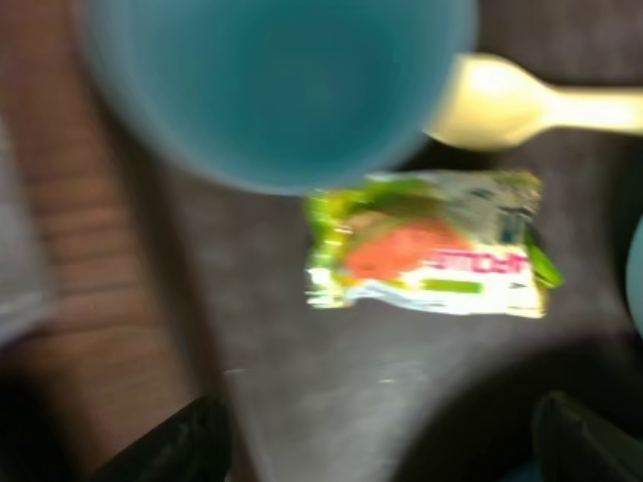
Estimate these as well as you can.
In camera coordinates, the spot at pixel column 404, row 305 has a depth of 7.0 in.
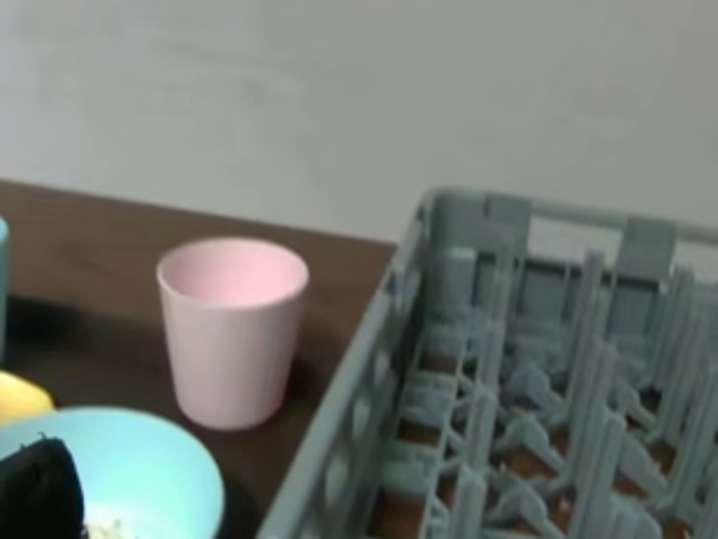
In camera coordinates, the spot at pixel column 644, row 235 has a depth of 18.9 in.
